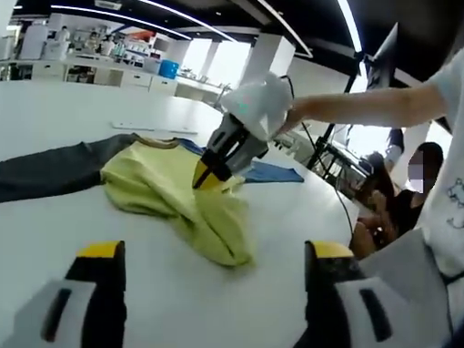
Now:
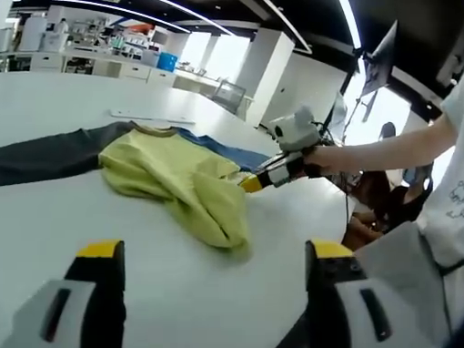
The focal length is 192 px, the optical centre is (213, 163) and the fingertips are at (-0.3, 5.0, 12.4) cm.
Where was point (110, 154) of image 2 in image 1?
[112, 169]
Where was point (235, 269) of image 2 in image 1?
[239, 286]
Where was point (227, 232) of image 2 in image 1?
[232, 249]
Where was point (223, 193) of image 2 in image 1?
[226, 208]
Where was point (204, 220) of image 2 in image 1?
[208, 237]
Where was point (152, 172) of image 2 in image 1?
[155, 188]
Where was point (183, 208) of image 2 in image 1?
[187, 225]
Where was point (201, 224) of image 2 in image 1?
[205, 241]
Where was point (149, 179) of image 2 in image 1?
[152, 194]
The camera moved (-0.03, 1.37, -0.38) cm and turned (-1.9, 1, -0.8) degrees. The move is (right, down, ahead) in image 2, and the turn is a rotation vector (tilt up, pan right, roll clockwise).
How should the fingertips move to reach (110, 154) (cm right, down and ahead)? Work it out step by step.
In image 1: (112, 169)
Lens distortion: too large to triangulate
Estimated depth ≈ 30.4 cm
Right of the camera ≈ -18.3 cm
Down from the camera ≈ -1.5 cm
Offset = (right, down, depth) - fingertips = (-18.3, -1.5, 30.4) - (-0.3, 5.0, 12.4) = (-18.0, -6.5, 18.0) cm
Between the fingers? no
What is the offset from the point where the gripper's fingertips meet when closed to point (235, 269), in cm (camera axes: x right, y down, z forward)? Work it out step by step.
In image 1: (239, 286)
Lens distortion: too large to triangulate
Estimated depth ≈ 21.1 cm
Right of the camera ≈ 2.7 cm
Down from the camera ≈ 13.2 cm
Offset = (right, down, depth) - fingertips = (2.7, 13.2, 21.1) - (-0.3, 5.0, 12.4) = (3.0, 8.2, 8.7) cm
Between the fingers? no
